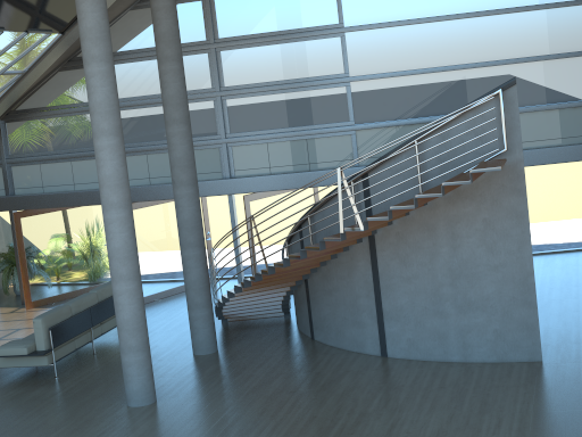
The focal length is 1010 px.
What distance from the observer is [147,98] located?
19233 mm

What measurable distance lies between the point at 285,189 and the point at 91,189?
4.05 metres

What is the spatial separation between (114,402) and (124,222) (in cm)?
243

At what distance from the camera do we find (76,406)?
13.4 m

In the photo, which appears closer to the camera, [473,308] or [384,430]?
[384,430]

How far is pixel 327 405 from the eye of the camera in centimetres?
1218

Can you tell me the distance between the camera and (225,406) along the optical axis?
1262 cm

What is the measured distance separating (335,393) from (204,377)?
226 centimetres

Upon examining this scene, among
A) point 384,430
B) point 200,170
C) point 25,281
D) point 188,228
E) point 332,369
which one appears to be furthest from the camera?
point 25,281

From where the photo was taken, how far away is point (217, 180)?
18750 mm

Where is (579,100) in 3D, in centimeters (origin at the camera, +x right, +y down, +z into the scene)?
(514, -209, 1773)

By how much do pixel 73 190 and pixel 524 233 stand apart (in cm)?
1037

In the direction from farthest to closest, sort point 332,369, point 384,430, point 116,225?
point 332,369 → point 116,225 → point 384,430

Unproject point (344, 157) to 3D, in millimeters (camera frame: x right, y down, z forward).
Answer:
(991, -1115, 18409)

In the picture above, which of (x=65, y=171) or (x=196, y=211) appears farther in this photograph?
(x=65, y=171)

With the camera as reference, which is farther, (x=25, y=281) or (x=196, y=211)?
(x=25, y=281)

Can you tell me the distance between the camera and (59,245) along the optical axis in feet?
68.8

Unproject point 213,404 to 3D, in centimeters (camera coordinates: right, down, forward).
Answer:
(-97, 232, 1277)

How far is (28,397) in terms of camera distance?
1409 cm

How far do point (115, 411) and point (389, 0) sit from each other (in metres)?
8.93

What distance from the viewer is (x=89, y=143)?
19.9 metres

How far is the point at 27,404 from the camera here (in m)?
13.8

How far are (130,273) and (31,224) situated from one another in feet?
27.2
